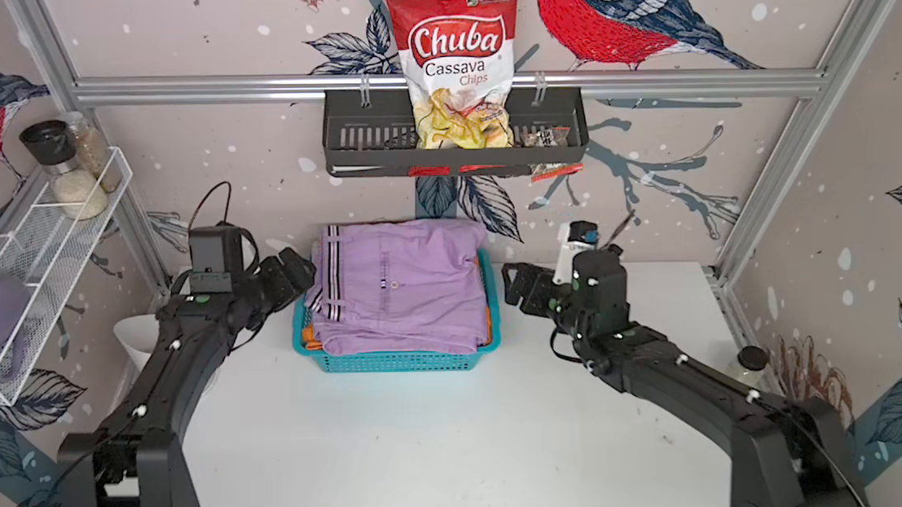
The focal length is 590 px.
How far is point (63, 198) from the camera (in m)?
0.85
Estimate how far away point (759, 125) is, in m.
1.04
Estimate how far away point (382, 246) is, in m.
1.07
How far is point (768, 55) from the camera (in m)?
0.94
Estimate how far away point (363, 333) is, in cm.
97.4
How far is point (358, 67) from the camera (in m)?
0.97
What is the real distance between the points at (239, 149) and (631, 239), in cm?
80.4
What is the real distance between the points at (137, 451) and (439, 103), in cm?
62.2
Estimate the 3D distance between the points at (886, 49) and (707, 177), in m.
0.32
